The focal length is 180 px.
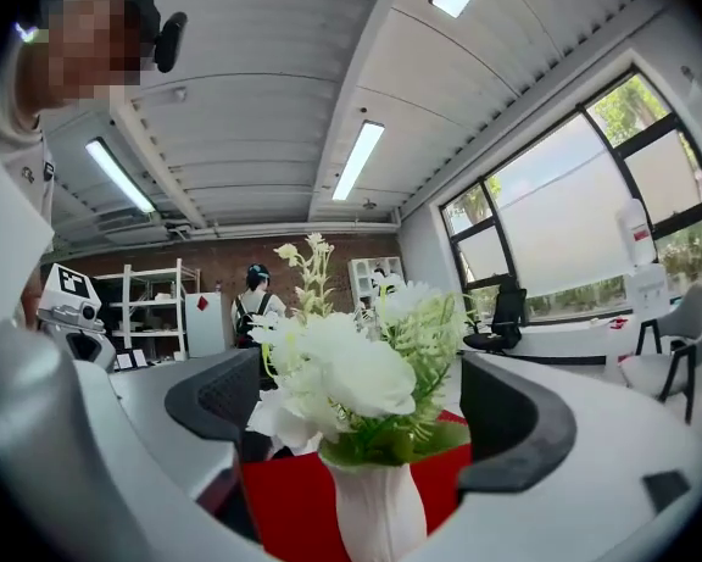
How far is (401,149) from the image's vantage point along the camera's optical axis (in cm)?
200.1

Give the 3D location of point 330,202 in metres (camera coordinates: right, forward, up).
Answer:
(-0.367, 3.115, 1.390)

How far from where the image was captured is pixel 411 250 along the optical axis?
12.172 ft

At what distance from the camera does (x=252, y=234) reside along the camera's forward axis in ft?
9.43

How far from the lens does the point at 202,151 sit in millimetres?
1469

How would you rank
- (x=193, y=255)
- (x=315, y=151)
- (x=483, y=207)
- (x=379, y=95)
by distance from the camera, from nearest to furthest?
(x=379, y=95), (x=315, y=151), (x=483, y=207), (x=193, y=255)

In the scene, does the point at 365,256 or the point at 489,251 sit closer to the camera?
the point at 489,251

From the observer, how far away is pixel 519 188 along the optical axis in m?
1.75

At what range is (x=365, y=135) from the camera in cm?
139.9

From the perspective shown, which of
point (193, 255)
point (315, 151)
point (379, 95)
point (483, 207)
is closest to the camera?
point (379, 95)

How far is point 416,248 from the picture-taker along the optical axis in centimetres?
357.5

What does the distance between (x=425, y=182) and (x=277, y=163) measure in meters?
2.40

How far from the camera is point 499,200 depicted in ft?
6.83

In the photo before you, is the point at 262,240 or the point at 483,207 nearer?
the point at 483,207

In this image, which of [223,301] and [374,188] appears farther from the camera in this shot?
[374,188]

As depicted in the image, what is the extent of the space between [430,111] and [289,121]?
1508 mm

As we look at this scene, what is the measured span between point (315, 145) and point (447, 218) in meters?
2.57

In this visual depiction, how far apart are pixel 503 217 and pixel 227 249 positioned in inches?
178.60

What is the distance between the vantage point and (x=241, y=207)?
2747 millimetres

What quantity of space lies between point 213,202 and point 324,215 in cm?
202.2

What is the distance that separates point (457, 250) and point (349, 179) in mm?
2242

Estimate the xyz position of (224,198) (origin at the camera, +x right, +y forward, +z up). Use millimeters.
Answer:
(-1977, 2391, 1249)

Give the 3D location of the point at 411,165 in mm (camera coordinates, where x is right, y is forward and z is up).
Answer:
(892, 2344, 1702)
